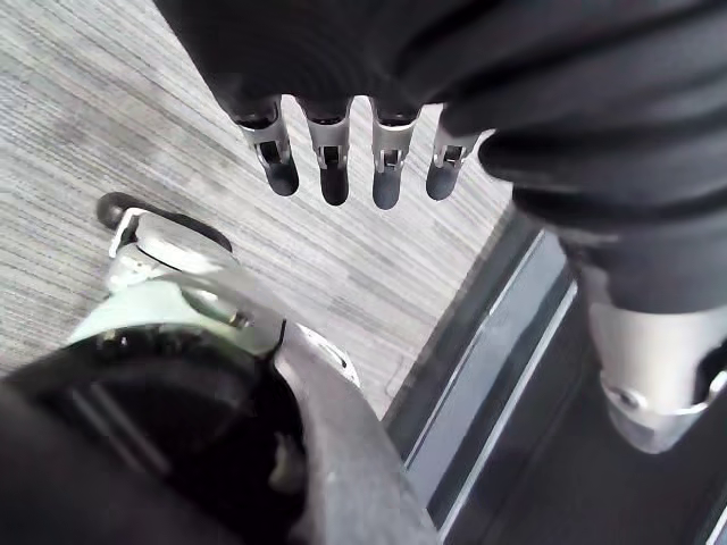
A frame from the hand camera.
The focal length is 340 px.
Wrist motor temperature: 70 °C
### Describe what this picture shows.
A black and silver robotic hand is seen from its wrist above a grey streaked floor, with a pale, rounded mechanical part at the lower left and a dark striped surface at the lower right.

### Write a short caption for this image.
Wrist view of a robotic hand

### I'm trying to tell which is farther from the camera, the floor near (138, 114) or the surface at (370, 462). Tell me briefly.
The floor near (138, 114), it's more distant.

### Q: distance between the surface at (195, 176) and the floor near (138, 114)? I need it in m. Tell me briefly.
0.108m or so.

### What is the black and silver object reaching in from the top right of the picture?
It is a robotic hand with black and metallic fingers.

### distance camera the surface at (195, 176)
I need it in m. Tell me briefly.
It's roughly 0.548m from the lens.

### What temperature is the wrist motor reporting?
70 °C

